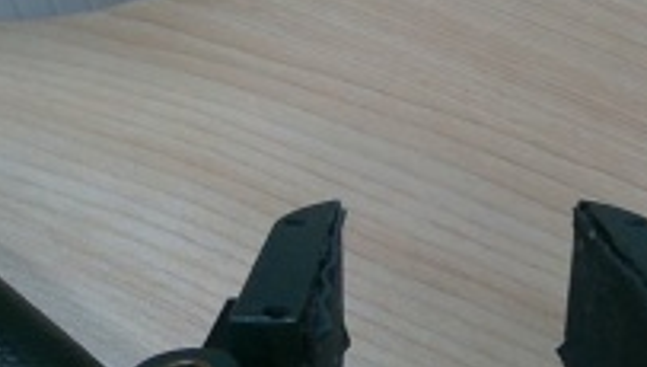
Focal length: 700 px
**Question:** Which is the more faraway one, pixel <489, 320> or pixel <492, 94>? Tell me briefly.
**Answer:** My answer is pixel <492, 94>.

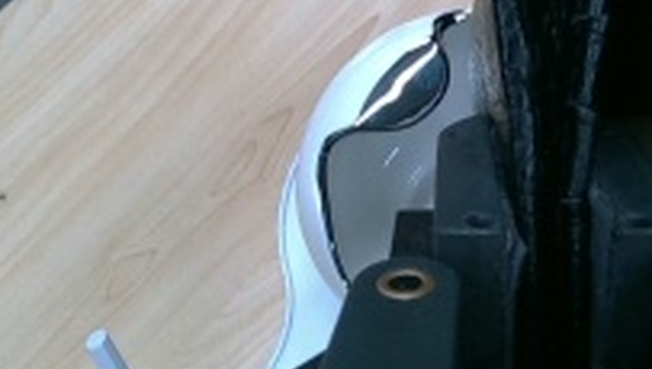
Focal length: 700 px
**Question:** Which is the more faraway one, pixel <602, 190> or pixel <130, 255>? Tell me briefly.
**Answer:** My answer is pixel <130, 255>.

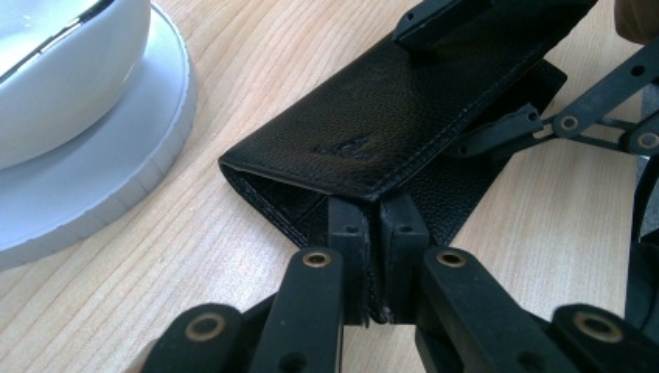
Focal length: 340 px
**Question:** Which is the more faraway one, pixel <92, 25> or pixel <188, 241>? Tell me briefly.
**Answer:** My answer is pixel <188, 241>.

